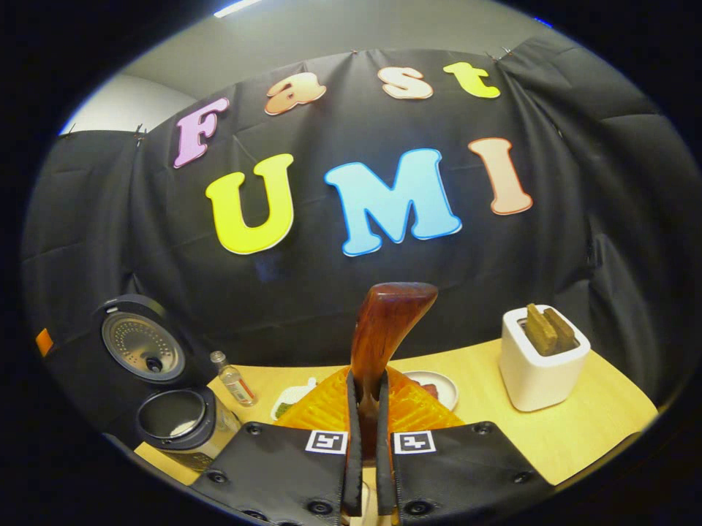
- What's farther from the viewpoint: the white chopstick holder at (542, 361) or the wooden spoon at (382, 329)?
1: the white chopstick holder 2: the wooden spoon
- 1: the white chopstick holder
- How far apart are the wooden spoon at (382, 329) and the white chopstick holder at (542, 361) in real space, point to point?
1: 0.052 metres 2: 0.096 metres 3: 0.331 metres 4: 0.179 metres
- 3: 0.331 metres
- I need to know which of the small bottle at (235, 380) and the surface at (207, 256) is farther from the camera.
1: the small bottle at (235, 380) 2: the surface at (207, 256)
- 2: the surface at (207, 256)
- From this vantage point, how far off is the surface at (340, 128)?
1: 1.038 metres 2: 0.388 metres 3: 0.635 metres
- 3: 0.635 metres
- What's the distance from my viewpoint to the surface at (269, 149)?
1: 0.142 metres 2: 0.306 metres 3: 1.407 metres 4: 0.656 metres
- 4: 0.656 metres
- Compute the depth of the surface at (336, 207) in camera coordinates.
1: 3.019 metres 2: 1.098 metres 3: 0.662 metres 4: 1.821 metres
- 3: 0.662 metres
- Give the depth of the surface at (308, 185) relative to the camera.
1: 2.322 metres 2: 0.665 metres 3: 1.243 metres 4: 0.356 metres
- 2: 0.665 metres
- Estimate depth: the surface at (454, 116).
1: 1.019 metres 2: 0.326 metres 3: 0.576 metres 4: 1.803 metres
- 3: 0.576 metres
